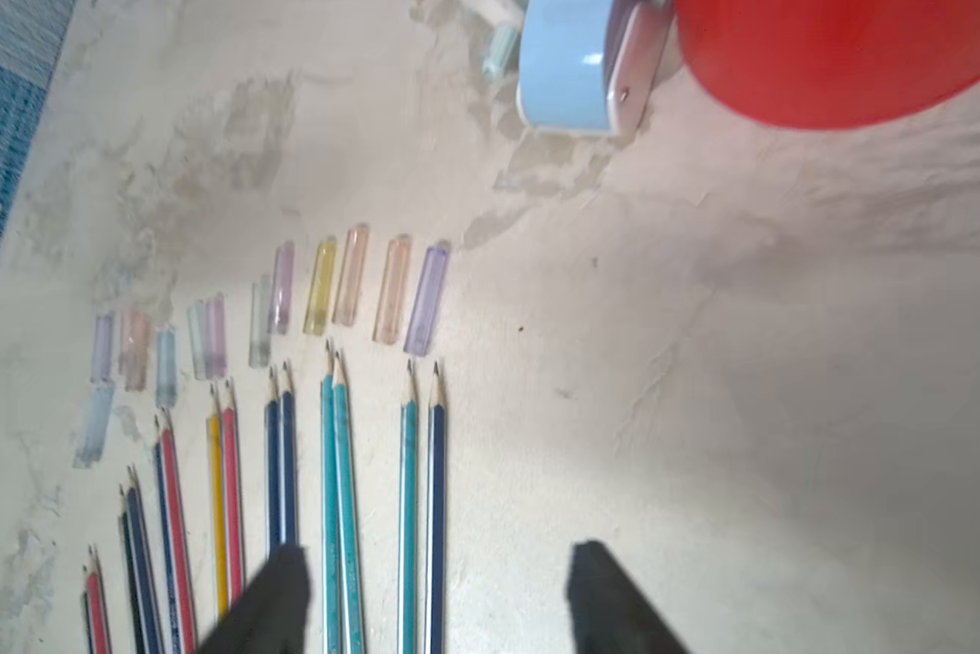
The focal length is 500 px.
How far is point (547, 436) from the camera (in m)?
0.195
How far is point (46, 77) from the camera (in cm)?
62.1
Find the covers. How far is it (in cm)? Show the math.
Position in the image: (352, 285)
Opposite edges: (344, 325), (360, 224)
Apparent span = sqrt((360 - 344)**2 + (325 - 224)**2) = 102 px
Physical span ~ 5.2 cm
Depth = focal length * physical span / apparent span = 500 * 5.2 / 102 = 25.5 cm
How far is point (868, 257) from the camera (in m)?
0.158
